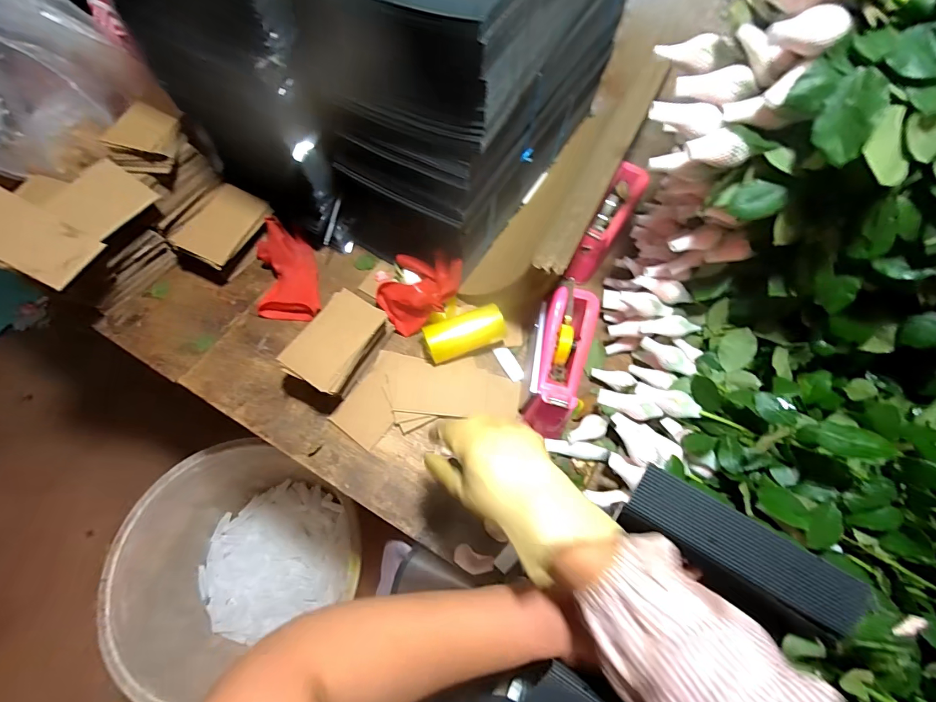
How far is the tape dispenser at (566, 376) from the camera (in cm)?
58.7
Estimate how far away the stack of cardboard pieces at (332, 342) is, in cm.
59.1
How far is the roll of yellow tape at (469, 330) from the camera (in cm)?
62.2
